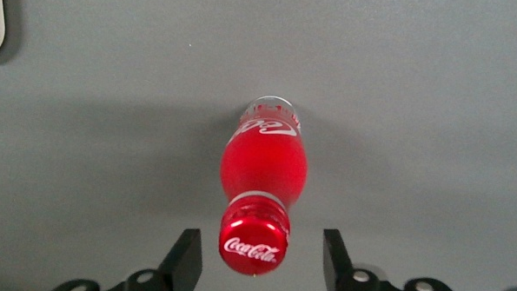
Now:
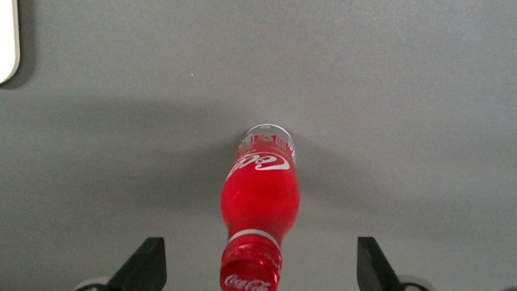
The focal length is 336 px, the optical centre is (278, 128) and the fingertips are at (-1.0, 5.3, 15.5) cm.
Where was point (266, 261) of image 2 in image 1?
[272, 223]
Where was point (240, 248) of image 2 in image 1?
[243, 208]
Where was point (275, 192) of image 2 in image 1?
[282, 155]
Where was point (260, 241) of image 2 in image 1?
[265, 202]
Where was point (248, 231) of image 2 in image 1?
[252, 193]
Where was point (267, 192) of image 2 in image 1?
[272, 154]
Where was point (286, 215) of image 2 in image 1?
[293, 180]
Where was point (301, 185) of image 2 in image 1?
[309, 158]
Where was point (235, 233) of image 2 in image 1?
[237, 195]
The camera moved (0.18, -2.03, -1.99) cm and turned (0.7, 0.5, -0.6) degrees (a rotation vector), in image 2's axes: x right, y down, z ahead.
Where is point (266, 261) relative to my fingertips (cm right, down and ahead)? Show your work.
In image 1: (272, 223)
Lens distortion: small
Corrected for the turn = (272, 223) rotated by (-0.7, -0.5, 0.6) degrees = (268, 227)
Disparity in y = 227 − 261 = -34 px
Pixels from centre = 227 − 128 = 99 px
Depth = (focal length × move down − pixels from centre × move ahead) ÷ disparity = (336 × (-2.03) − 99 × (-1.99)) ÷ (-34) = (-682.08 − (-197.01)) ÷ (-34) = -485.07 ÷ (-34) = 14.3 cm
Right of the camera = (x − centre x) × depth ÷ focal length = (266 − 278) × 14.3 ÷ 336 = -0.5 cm
Down from the camera = (y − centre y) × depth ÷ focal length = (261 − 128) × 14.3 ÷ 336 = 5.7 cm
Offset = (right, down, depth) − fingertips = (-0.5, 5.7, 14.3) − (-1.0, 5.3, 15.5) = (0.5, 0.4, -1.2) cm
Between the fingers? yes
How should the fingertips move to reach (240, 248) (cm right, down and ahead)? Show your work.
In image 1: (243, 208)
Lens distortion: small
Corrected for the turn = (243, 208) rotated by (-0.7, -0.5, 0.6) degrees = (239, 212)
Disparity in y = 212 − 248 = -36 px
Pixels from centre = 212 − 128 = 84 px
Depth = (focal length × move down − pixels from centre × move ahead) ÷ disparity = (336 × (-2.03) − 84 × (-1.99)) ÷ (-36) = (-682.08 − (-167.16)) ÷ (-36) = -514.92 ÷ (-36) = 14.3 cm
Right of the camera = (x − centre x) × depth ÷ focal length = (240 − 278) × 14.3 ÷ 336 = -1.6 cm
Down from the camera = (y − centre y) × depth ÷ focal length = (248 − 128) × 14.3 ÷ 336 = 5.1 cm
Offset = (right, down, depth) − fingertips = (-1.6, 5.1, 14.3) − (-1.0, 5.3, 15.5) = (-0.6, -0.2, -1.2) cm
Between the fingers? yes
